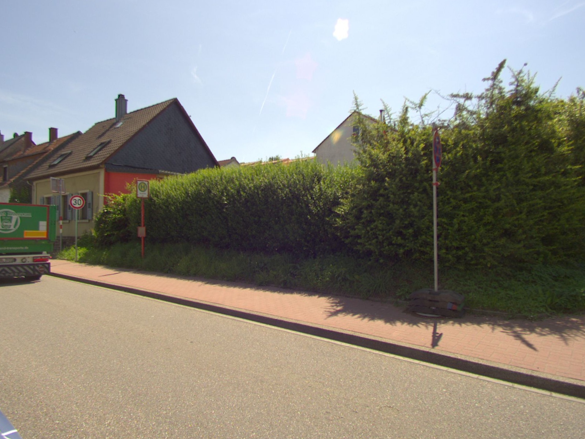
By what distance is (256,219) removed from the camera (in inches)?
386

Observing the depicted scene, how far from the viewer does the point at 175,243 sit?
12655mm

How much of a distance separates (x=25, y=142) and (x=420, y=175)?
132 ft

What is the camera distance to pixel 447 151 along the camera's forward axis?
7228 mm

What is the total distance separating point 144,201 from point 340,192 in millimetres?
8025

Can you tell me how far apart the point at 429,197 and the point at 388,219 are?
835 mm

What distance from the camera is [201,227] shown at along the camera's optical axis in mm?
11287

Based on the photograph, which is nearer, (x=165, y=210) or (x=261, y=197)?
(x=261, y=197)

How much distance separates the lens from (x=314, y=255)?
887 centimetres

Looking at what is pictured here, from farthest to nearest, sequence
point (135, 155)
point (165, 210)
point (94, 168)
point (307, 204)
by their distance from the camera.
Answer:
point (135, 155) → point (94, 168) → point (165, 210) → point (307, 204)

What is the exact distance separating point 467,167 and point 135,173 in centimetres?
1524

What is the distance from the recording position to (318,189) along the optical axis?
8.98 metres

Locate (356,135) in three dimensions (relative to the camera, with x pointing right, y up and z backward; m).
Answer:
(1.42, 1.85, -8.41)

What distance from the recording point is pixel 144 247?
12580 millimetres

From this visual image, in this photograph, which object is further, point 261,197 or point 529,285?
point 261,197

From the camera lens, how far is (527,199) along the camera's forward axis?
23.1ft

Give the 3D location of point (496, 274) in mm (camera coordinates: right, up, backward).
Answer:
(3688, -965, -6881)

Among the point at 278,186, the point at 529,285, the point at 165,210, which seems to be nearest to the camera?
the point at 529,285

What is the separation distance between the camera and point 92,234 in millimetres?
16314

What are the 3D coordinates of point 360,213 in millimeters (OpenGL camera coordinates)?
(1414, 119, -7740)

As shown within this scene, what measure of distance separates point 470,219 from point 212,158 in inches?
836

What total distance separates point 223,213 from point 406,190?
18.9ft

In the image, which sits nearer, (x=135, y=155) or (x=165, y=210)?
(x=165, y=210)
